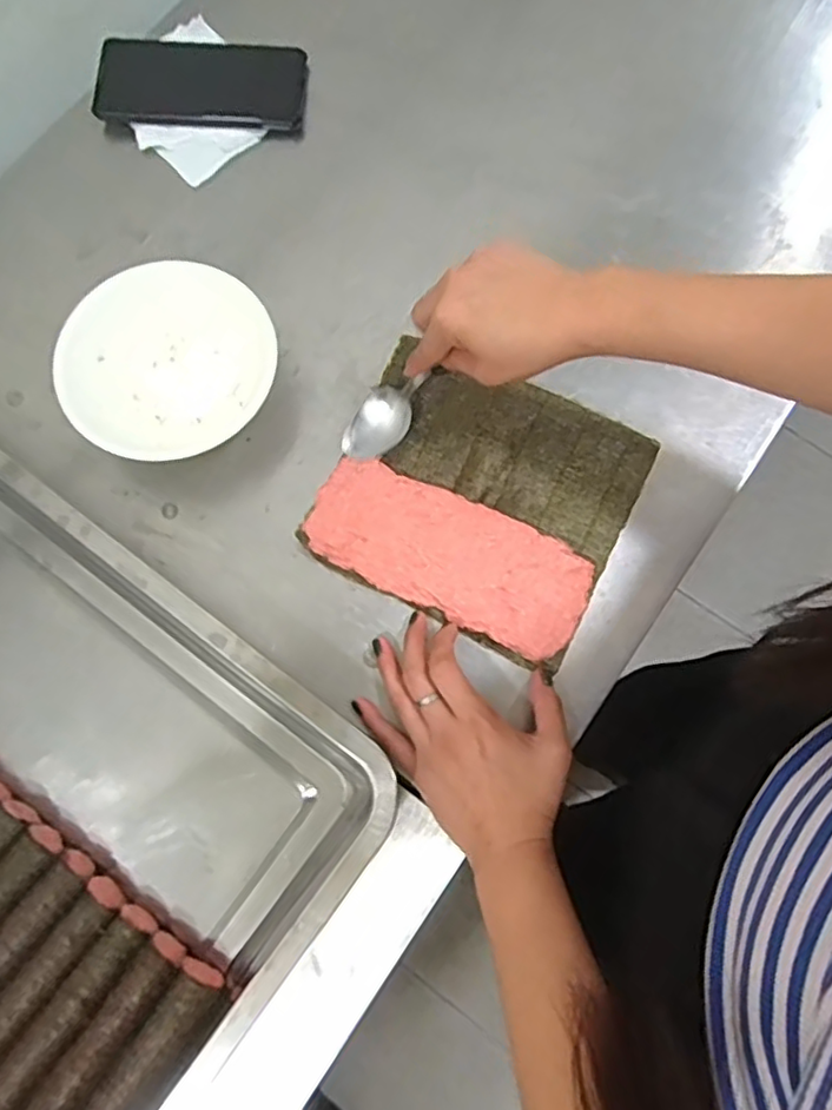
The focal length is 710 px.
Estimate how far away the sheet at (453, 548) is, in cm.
49.6
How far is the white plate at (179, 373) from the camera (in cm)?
49.3
